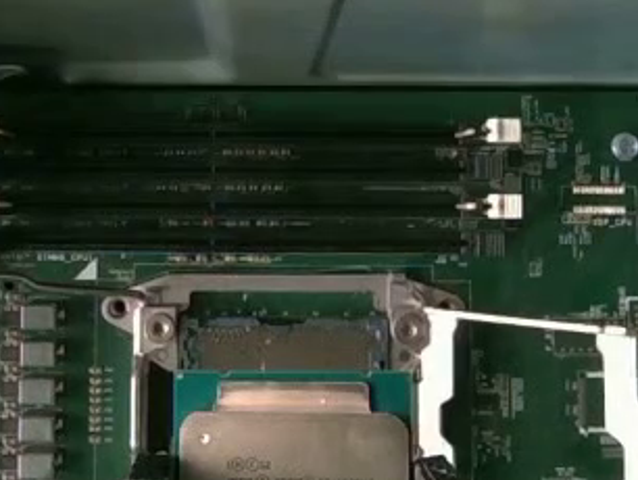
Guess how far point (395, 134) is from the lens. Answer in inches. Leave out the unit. 9.4
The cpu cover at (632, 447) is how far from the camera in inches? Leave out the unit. 7.6
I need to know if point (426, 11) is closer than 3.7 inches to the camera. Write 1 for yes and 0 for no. 0
